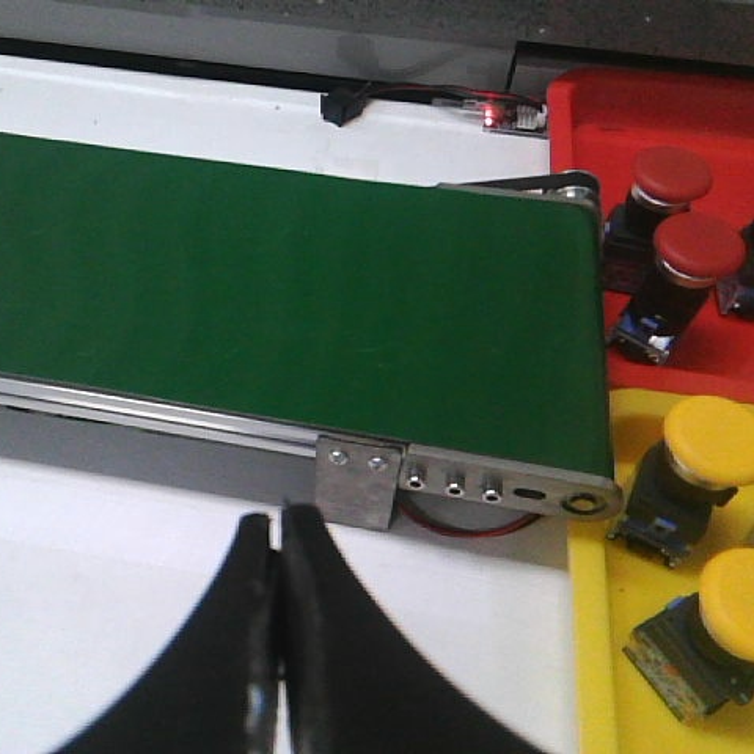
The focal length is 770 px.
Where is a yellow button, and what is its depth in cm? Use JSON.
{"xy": [740, 580], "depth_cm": 25.3}
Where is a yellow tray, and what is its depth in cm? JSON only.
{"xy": [621, 588], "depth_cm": 33.0}
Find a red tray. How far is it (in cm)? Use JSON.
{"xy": [611, 113], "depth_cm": 51.2}
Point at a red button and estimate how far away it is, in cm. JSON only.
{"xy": [671, 173], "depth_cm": 37.7}
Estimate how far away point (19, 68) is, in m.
0.574
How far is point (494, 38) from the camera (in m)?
0.490
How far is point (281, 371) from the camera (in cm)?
31.6
